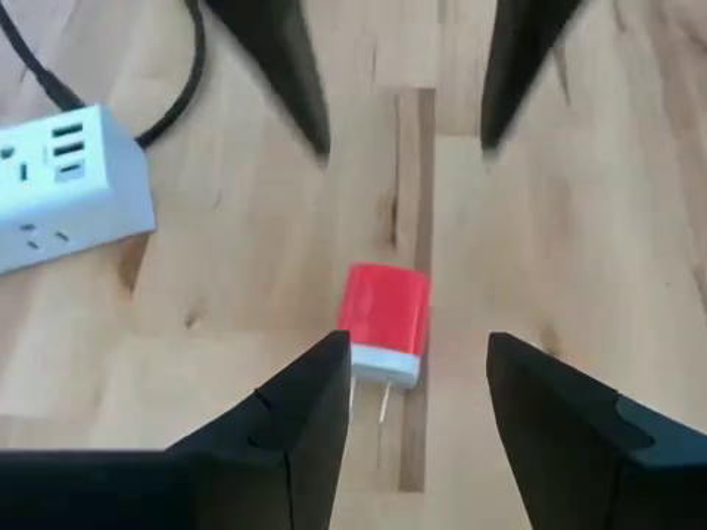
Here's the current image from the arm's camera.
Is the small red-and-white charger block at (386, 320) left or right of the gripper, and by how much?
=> 0.8 cm to the left
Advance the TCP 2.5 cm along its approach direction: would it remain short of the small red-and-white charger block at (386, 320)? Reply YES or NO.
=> YES
